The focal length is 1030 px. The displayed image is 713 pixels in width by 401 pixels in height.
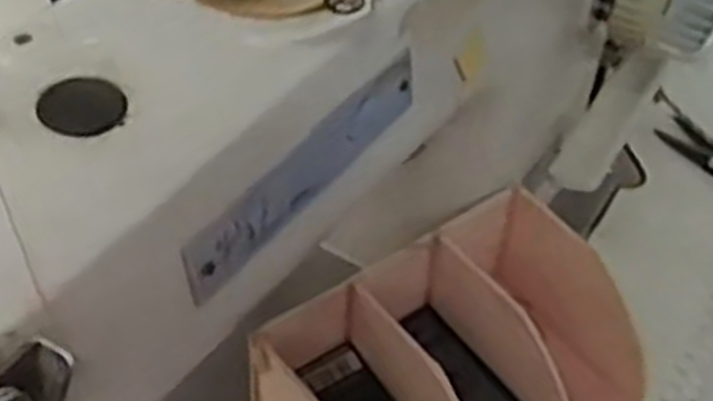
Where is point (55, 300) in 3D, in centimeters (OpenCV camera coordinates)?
(-6.6, 2.2, 22.9)

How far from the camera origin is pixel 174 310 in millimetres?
260

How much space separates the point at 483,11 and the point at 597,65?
8.09 inches

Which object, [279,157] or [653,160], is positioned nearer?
[279,157]

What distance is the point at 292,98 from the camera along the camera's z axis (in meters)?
0.277

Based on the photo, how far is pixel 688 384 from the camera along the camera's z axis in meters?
0.481

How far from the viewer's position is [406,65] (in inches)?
12.55

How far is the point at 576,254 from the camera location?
0.454m

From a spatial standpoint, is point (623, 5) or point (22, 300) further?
point (623, 5)

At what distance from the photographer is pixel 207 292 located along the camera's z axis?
10.57 inches

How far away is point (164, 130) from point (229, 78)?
0.074 feet

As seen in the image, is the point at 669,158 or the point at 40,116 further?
the point at 669,158

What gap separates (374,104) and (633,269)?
26.6cm

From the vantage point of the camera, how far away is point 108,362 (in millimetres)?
246

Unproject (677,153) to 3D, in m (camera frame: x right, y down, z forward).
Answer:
(0.185, -0.027, 0.588)

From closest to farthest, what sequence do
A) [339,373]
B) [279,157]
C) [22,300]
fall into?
1. [22,300]
2. [279,157]
3. [339,373]

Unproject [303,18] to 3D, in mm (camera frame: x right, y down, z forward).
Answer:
(-14, -50, 286)

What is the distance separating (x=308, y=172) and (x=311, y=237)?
0.022m

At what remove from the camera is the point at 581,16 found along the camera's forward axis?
0.470 meters

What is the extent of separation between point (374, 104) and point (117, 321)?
0.352ft

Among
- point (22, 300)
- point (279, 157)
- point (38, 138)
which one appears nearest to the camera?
point (22, 300)

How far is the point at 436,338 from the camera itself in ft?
1.552

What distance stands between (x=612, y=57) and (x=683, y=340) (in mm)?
150
